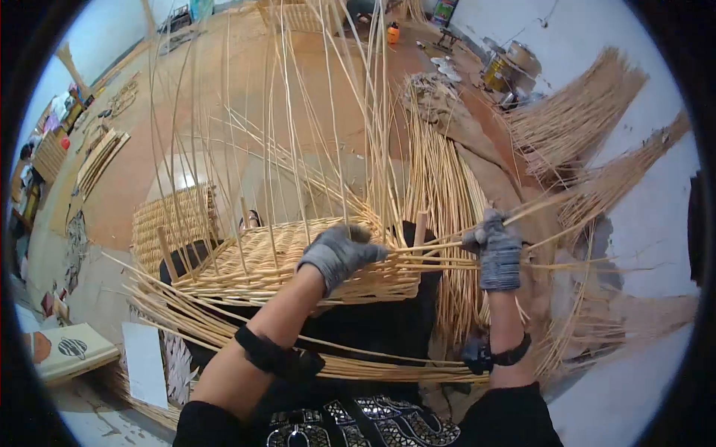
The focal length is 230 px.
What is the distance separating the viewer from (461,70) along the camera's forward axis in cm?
168.7

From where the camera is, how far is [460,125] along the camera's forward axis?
1.128m

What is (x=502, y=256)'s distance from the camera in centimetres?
24.8

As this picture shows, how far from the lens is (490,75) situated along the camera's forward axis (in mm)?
1496

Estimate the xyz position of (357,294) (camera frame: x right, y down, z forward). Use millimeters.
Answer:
(2, 102, 352)

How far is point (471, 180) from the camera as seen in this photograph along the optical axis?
3.308 ft

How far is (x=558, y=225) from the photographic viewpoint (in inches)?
41.53

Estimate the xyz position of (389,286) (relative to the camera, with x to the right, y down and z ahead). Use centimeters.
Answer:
(5.3, 8.9, 35.1)

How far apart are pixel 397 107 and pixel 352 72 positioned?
1.358ft

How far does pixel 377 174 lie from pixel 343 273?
2.714 ft

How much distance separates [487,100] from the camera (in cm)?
150.3

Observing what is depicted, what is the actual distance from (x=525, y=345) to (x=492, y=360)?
0.191 ft

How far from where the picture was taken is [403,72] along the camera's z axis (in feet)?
4.416

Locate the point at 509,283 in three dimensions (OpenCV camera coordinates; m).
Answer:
(0.199, 0.070, 0.245)

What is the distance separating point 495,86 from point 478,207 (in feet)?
5.156

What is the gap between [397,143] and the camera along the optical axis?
1107mm
